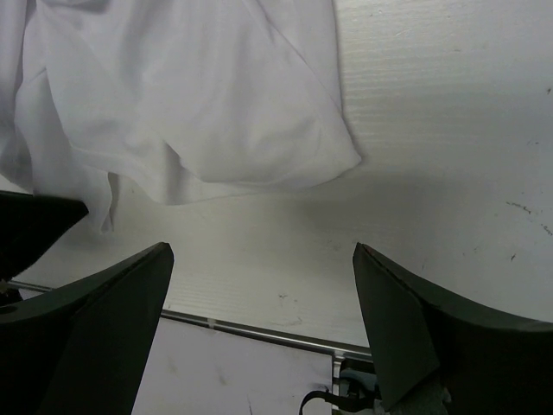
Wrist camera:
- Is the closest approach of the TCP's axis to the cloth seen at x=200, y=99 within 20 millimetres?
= Nope.
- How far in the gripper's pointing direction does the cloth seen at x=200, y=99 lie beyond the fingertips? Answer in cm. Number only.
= 12.2
